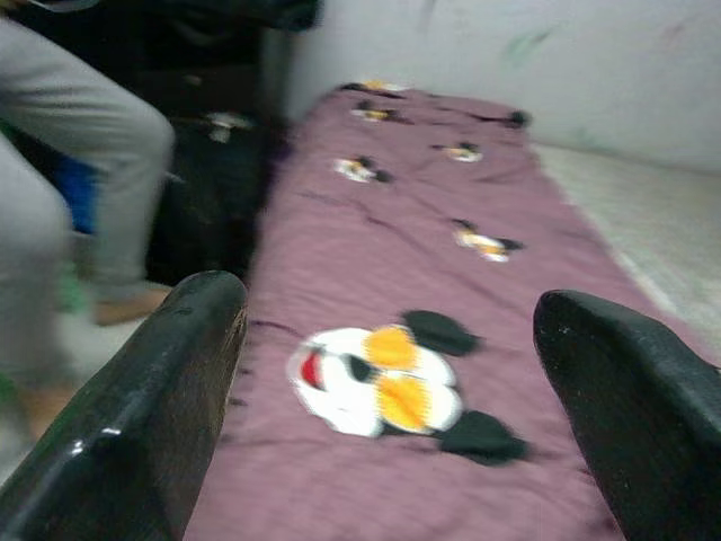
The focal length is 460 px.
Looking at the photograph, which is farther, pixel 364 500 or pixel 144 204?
pixel 144 204

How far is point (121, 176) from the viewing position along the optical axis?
2.972 ft

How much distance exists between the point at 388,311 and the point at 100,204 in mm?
674

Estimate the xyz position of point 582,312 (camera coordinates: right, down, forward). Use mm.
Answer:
(41, 8, 85)

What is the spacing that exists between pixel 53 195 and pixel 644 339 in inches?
29.65

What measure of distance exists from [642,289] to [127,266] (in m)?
1.021

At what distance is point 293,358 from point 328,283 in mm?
151

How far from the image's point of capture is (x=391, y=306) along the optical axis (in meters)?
0.616

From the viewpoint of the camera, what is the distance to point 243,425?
441 millimetres

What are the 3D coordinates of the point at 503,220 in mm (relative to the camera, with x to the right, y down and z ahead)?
(277, -98, 901)

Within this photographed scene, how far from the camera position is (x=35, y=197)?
24.34 inches

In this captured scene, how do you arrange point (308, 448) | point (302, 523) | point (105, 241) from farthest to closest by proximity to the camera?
point (105, 241) > point (308, 448) > point (302, 523)

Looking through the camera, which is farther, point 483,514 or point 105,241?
point 105,241

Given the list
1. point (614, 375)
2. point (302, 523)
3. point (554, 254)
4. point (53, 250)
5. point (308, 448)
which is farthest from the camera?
point (554, 254)

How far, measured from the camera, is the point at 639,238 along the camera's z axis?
1.000 meters

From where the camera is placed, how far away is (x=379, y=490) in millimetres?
375

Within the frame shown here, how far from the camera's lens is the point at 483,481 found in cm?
39.4

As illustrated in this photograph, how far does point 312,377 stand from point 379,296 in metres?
0.175

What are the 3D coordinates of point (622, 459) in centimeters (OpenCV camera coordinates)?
(4.1, 3.0, 7.1)

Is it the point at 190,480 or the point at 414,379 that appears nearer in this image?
the point at 190,480

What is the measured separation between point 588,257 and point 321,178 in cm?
53.0

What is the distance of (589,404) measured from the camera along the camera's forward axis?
0.081 m

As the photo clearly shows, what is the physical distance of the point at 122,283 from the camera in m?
0.993
